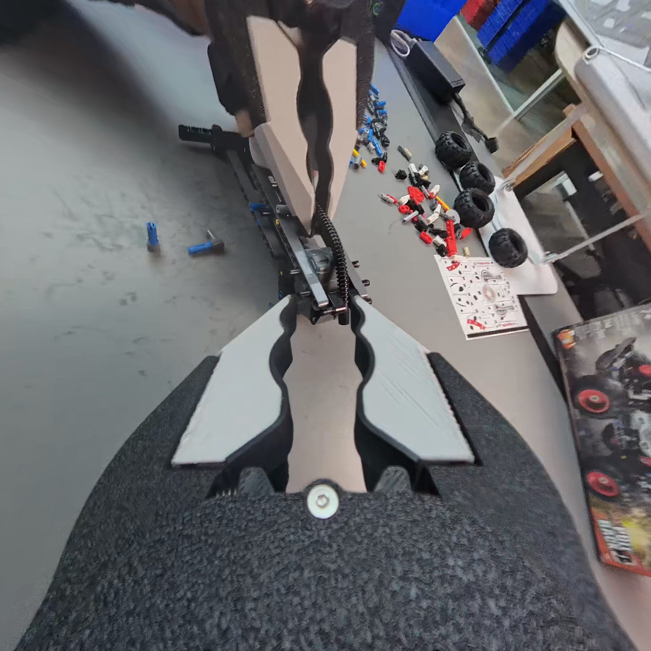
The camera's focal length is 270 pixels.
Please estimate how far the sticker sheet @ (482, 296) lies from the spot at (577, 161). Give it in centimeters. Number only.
159.7
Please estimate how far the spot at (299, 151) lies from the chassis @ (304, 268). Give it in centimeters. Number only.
6.4
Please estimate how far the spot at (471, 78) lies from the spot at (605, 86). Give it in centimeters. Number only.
379.9
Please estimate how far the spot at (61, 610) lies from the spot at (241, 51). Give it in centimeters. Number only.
19.2
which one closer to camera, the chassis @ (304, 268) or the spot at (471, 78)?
chassis @ (304, 268)
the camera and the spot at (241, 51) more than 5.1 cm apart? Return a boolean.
True
